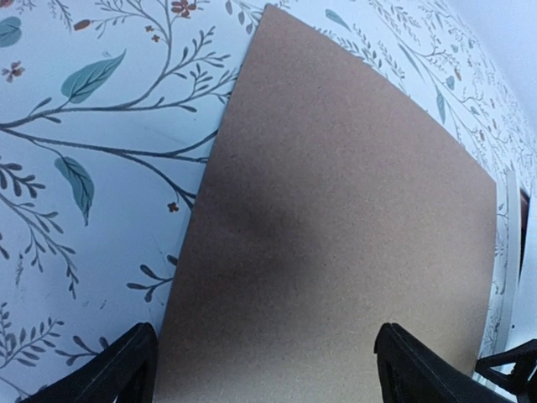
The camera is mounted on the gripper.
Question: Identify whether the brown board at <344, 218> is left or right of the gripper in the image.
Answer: right

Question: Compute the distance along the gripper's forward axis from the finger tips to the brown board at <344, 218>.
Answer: 0.063 m

